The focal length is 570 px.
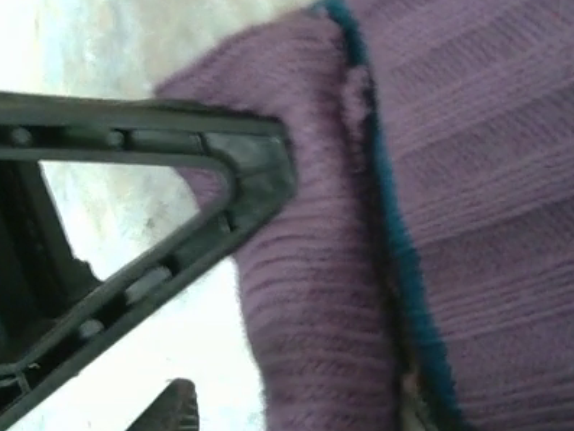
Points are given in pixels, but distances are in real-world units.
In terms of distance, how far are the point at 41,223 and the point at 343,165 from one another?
68 millimetres

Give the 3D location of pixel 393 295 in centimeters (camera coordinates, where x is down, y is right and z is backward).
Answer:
(1.4, 1.9, -10.1)

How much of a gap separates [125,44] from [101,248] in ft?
0.276

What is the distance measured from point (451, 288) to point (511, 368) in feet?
0.049

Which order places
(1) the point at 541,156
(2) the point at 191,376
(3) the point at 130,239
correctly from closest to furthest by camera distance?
(1) the point at 541,156 → (2) the point at 191,376 → (3) the point at 130,239

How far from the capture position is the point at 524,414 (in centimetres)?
8.5

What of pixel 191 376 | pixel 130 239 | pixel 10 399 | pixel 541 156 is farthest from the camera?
pixel 130 239

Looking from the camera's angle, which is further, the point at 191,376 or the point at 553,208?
the point at 191,376

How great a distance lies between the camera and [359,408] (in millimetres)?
88

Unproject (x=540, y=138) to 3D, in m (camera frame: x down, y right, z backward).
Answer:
(-0.011, 0.036, -0.079)

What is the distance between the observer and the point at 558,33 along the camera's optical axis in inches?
2.99

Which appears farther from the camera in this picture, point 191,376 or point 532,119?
point 191,376

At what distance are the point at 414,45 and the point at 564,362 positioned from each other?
0.054m

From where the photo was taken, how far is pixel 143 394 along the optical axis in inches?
8.20

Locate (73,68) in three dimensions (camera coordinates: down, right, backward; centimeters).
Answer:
(-6.4, -9.4, -24.4)

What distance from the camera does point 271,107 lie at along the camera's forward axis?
100mm

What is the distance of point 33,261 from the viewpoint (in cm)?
12.1

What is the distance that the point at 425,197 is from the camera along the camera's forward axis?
0.311 ft

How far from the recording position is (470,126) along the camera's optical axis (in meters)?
0.087

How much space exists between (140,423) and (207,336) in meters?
0.089

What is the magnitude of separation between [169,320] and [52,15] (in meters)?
0.168

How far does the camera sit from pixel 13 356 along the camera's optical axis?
98 millimetres

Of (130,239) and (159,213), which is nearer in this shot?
(159,213)
